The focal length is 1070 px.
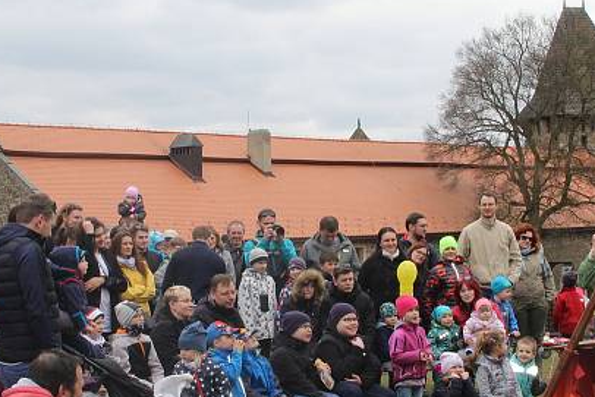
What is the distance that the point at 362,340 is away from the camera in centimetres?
957

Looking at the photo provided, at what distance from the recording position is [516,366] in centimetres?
1065

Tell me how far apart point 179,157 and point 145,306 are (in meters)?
39.4

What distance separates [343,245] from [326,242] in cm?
35

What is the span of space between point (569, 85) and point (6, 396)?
5080 cm

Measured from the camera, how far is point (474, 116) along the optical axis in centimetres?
5430

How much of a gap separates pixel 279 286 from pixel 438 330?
97.2 inches

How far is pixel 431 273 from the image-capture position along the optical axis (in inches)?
446

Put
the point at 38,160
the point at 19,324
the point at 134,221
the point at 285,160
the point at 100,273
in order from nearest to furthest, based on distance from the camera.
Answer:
the point at 19,324 → the point at 100,273 → the point at 134,221 → the point at 38,160 → the point at 285,160

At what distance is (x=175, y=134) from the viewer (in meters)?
51.1

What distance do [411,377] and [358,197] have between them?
4404 centimetres

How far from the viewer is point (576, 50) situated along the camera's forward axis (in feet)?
176

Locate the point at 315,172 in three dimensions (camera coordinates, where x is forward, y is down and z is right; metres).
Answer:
(53.78, -1.32, 0.92)

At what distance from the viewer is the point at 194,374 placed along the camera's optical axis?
797 cm

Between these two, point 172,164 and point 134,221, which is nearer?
point 134,221

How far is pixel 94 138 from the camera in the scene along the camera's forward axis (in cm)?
4818

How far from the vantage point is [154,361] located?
8288 mm

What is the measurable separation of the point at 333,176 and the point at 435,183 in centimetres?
607

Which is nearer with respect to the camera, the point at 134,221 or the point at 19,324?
the point at 19,324

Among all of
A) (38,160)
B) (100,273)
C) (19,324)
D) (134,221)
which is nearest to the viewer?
(19,324)

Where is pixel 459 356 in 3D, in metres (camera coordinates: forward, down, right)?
(10.03, 1.48, 1.52)

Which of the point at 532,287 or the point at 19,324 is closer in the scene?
the point at 19,324

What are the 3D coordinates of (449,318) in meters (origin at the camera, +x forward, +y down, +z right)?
(10.61, 1.19, 1.50)
